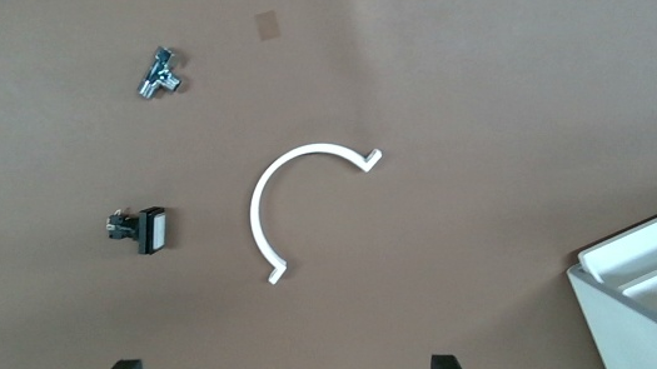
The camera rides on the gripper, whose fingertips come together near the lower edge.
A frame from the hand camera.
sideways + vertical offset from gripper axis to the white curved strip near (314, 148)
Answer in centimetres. right: 0.3 centimetres, then up: 6.9 centimetres
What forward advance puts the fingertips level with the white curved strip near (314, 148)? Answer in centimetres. 40.7 centimetres
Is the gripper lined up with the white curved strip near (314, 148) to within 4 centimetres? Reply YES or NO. NO
